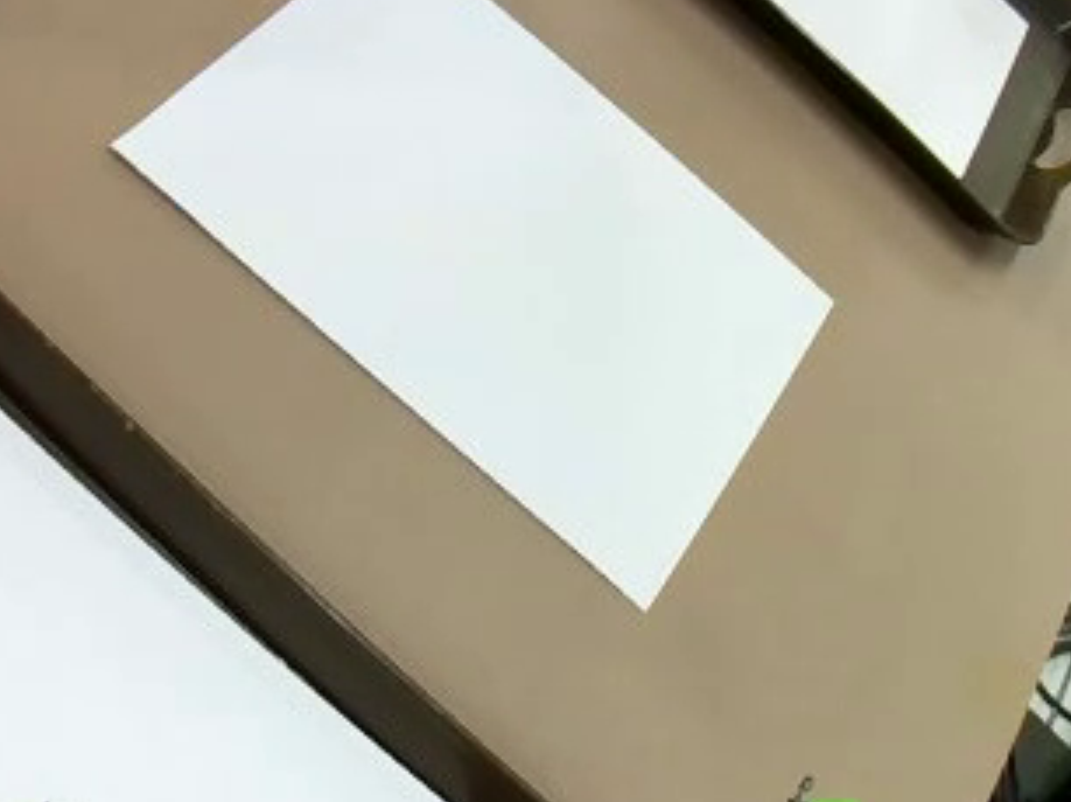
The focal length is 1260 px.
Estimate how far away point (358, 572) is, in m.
0.478
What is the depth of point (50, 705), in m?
0.417
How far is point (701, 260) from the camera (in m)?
0.593
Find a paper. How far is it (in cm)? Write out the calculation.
Position in the image: (404, 162)
Edge pixels: (253, 32), (740, 454)
Size in the image = √((740 - 253)² + (454 - 32)²) = 644 px
Actual size ≈ 29.3 cm
Distance = focal length · actual size / size in the image = 1260 · 29.3 / 644 = 57.3 cm
